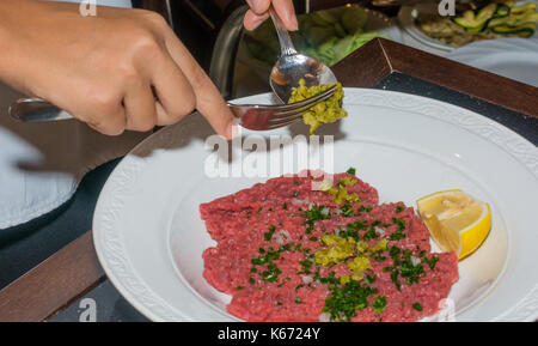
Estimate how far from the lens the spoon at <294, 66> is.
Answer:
about 684mm
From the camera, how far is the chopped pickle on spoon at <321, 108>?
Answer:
about 616mm
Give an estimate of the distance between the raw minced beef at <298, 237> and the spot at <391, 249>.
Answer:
about 61mm
